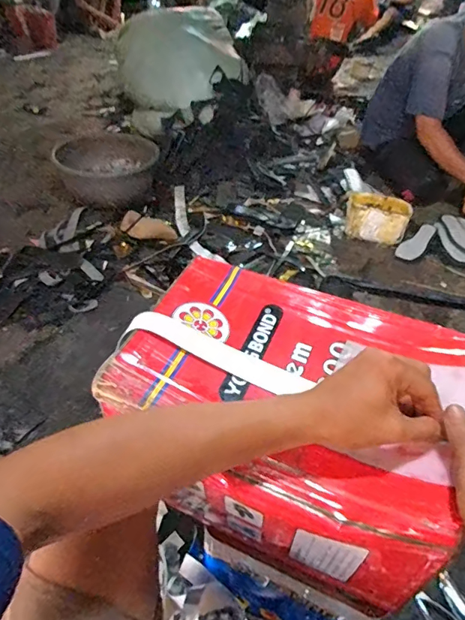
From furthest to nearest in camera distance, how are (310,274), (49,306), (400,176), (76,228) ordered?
(400,176)
(76,228)
(310,274)
(49,306)

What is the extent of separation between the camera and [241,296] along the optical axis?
0.534 meters

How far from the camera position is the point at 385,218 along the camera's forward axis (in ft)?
4.629

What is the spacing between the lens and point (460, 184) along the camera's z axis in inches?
63.31

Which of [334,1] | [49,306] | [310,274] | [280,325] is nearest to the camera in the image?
[280,325]

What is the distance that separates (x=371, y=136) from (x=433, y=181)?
0.314 metres

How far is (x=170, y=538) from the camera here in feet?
2.487

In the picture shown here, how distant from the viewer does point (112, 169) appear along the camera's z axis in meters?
1.669

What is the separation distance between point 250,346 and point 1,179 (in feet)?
6.233

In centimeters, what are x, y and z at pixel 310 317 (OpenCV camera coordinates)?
(9.1, 0.9, 51.7)

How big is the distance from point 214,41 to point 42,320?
1.386 m

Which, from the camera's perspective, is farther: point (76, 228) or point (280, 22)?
point (280, 22)

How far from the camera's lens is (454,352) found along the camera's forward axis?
461 mm

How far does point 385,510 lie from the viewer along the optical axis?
0.364m

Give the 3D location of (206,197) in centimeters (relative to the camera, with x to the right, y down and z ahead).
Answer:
(-9.7, -42.1, 163.4)

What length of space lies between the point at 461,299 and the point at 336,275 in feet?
1.239

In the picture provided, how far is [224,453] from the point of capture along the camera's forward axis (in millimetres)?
342

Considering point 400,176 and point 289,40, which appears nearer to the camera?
point 400,176

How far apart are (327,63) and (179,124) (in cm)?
90.7

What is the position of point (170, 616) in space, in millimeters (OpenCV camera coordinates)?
(-82, 403, 583)

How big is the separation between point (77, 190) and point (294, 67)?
1.263 meters

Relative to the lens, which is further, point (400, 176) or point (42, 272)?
point (400, 176)

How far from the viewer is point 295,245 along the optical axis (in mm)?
1440
